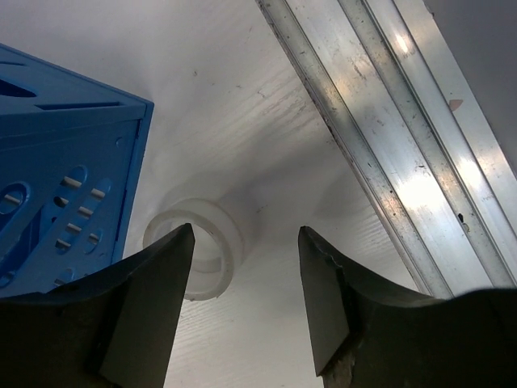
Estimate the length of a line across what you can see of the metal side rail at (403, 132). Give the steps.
True span ≈ 6.1 cm
Edges: (350, 163), (472, 94)
Apparent span = √((472 − 350)² + (163 − 94)²) = 140 px
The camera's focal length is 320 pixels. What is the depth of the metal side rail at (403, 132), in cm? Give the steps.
Depth = focal length × true span / apparent span = 320 × 6.1 / 140 = 13.9 cm
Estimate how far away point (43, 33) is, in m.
0.161
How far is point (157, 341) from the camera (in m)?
0.100
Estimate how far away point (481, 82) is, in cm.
13.7
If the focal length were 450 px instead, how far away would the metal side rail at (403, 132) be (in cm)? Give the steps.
Depth = focal length × true span / apparent span = 450 × 6.1 / 140 = 19.6 cm
